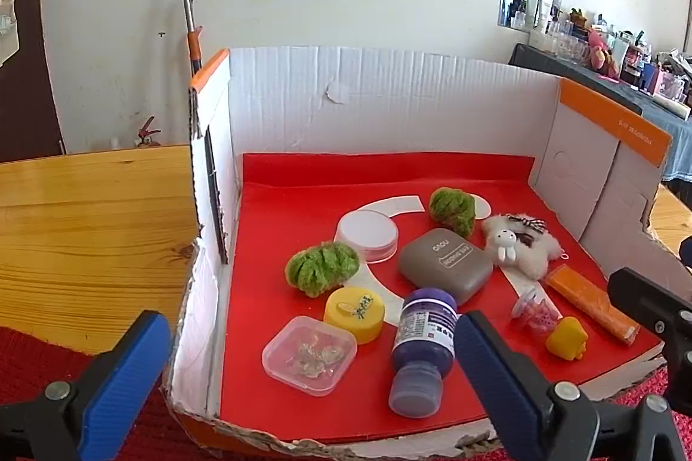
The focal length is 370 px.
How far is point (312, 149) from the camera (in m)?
0.27
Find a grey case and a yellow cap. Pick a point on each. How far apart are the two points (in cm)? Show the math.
Grey case: at (438, 260), depth ≈ 19.2 cm
Yellow cap: at (355, 311), depth ≈ 16.9 cm
Offset across the image ≈ 5.3 cm
Depth offset = 19.2 − 16.9 = 2.3 cm
Distance = √(offset across the image² + depth offset²) = √(5.3² + 2.3²) = 5.8 cm
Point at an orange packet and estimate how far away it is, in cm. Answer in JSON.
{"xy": [564, 278], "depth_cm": 18.7}
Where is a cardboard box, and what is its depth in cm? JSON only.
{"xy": [309, 98], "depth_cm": 25.2}
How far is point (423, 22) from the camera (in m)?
1.11
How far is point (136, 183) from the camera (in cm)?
29.6
